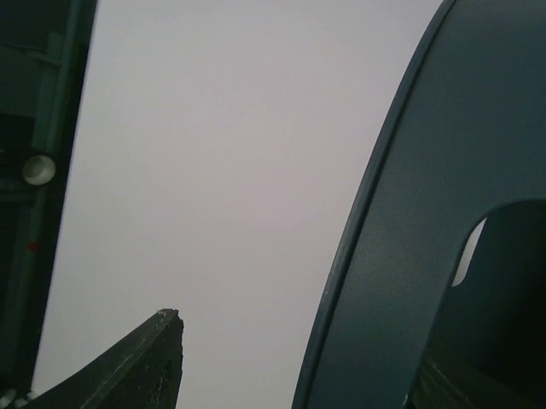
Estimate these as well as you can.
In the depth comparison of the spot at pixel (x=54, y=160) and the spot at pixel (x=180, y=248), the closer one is the spot at pixel (x=180, y=248).
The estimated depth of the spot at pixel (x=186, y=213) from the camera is 40.6 cm.
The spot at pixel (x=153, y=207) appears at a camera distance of 42.6 cm.
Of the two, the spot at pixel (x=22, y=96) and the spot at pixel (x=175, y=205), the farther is the spot at pixel (x=22, y=96).
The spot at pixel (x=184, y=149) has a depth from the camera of 40.0 cm.
